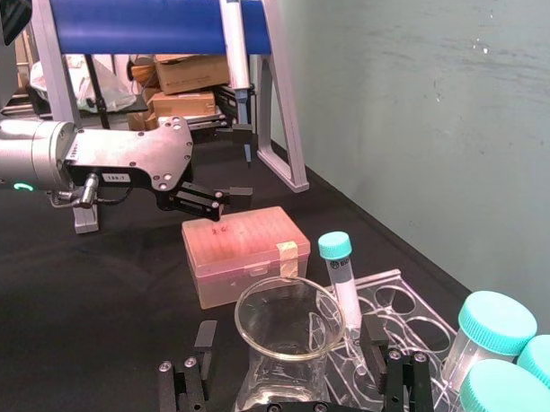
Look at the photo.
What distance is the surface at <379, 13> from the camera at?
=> It's about 0.908 m away.
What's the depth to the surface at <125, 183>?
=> Looks like 0.289 m.
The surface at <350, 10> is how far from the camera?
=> 1.004 m, roughly.
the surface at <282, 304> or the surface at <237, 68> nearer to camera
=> Pretty sure it's the surface at <282, 304>.
